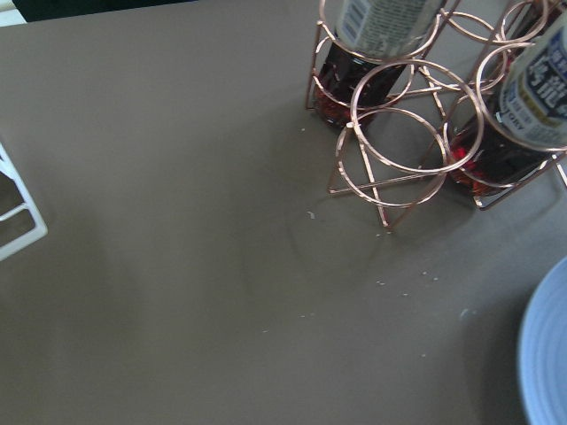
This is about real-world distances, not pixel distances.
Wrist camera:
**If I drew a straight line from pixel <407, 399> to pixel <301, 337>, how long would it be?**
9.2 cm

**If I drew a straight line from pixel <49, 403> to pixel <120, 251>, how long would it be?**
12.3 cm

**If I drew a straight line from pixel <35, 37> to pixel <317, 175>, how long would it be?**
31.7 cm

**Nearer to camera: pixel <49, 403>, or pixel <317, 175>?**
pixel <49, 403>

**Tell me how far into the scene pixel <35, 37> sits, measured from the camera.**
41.3 cm

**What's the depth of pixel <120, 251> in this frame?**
34.4 cm

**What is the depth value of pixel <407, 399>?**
31.5 cm

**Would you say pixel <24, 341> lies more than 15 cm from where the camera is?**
yes

